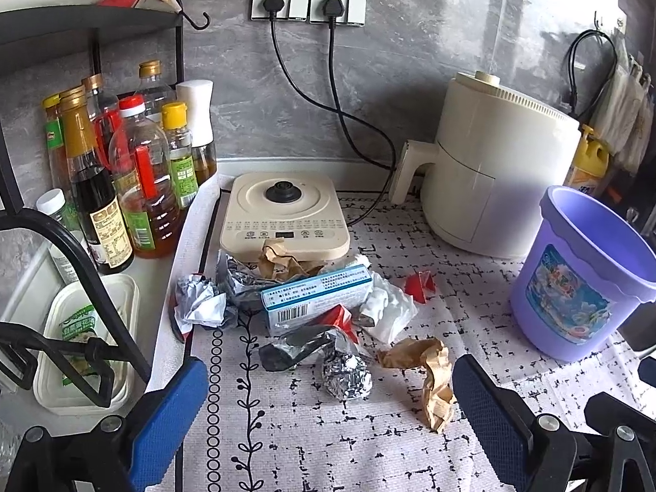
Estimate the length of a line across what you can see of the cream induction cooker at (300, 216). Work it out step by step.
Actual span ~ 16.9 cm
Opposite edges: (225, 218), (342, 215)
Apparent span = sqrt((342 - 225)**2 + (218 - 215)**2) = 117 px
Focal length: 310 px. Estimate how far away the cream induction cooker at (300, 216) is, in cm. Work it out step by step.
Depth = focal length * actual span / apparent span = 310 * 16.9 / 117 = 44.8 cm
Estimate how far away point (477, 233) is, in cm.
42.2
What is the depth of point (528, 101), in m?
0.29
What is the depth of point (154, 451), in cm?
6.9
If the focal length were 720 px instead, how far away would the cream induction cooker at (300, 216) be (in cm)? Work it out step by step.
Depth = focal length * actual span / apparent span = 720 * 16.9 / 117 = 104.0 cm
